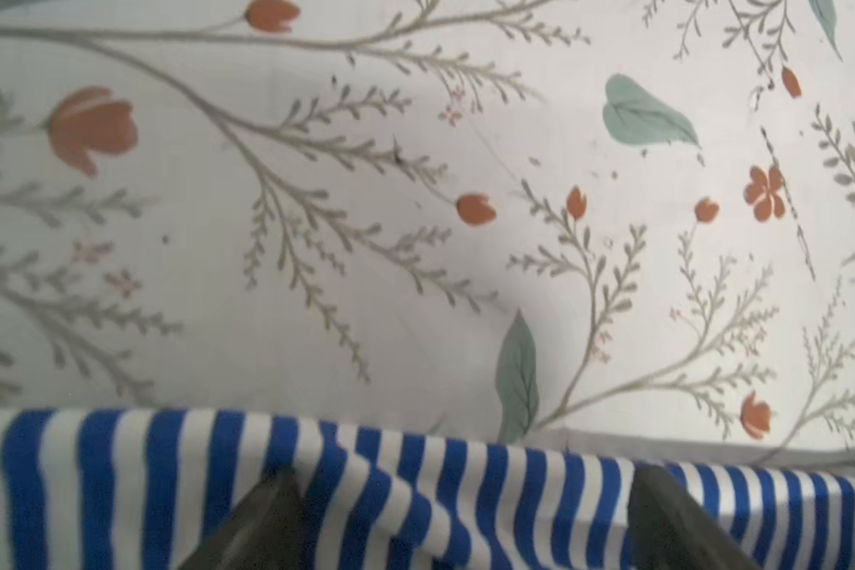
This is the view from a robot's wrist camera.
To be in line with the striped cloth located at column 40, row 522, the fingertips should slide 7.4 centimetres left.
